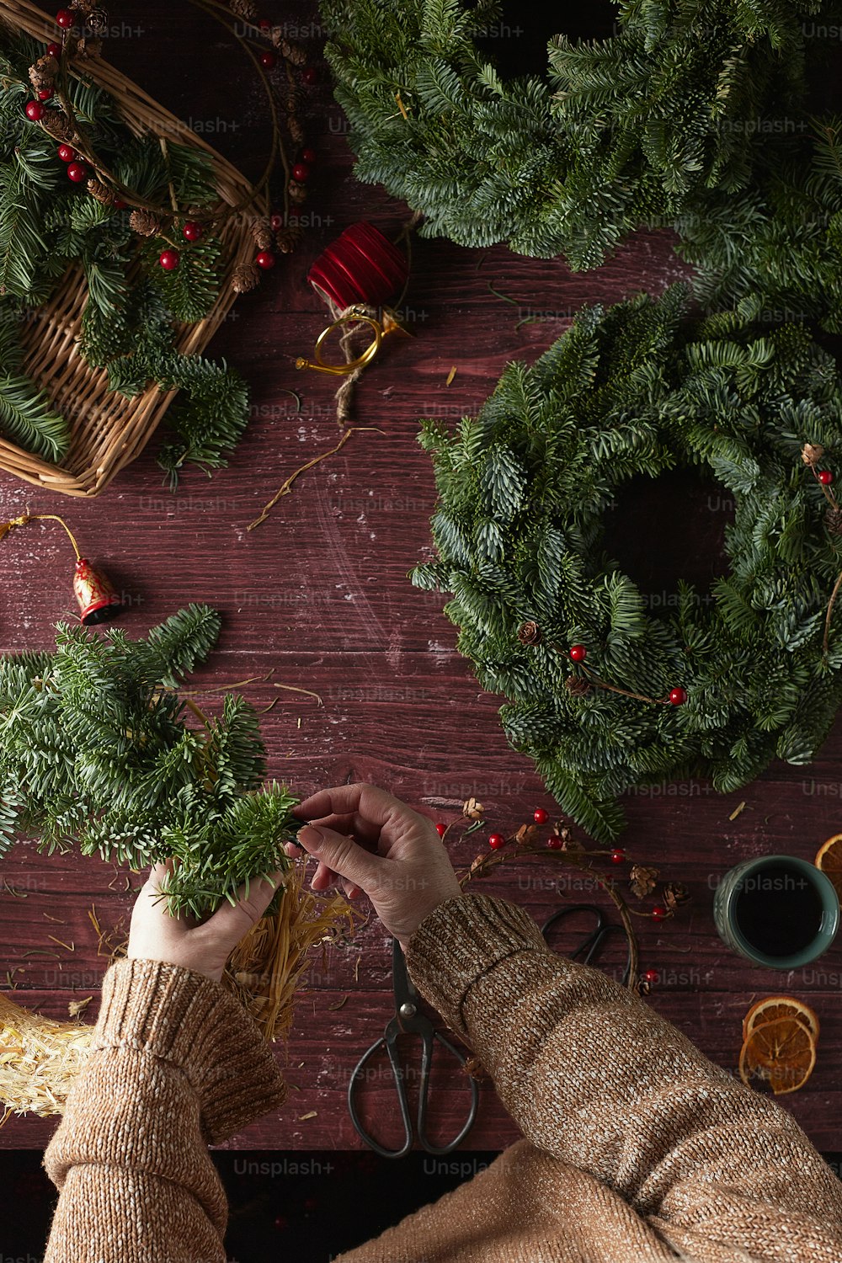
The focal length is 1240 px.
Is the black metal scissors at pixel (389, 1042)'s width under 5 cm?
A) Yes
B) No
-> B)
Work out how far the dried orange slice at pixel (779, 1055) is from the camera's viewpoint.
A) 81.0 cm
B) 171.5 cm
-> A)
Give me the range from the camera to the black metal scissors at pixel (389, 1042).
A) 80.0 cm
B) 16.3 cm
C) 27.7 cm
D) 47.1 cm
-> A)
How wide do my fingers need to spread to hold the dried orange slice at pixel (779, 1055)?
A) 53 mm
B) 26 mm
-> A)
